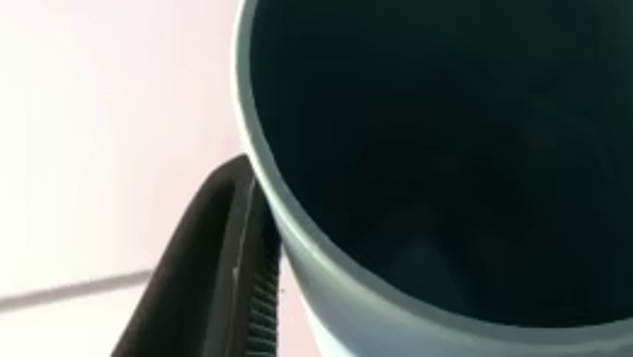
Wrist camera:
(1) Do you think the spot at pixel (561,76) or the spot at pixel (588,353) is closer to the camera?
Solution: The spot at pixel (588,353)
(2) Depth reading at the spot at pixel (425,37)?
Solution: 13.1 centimetres
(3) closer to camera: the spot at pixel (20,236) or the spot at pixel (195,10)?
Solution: The spot at pixel (195,10)
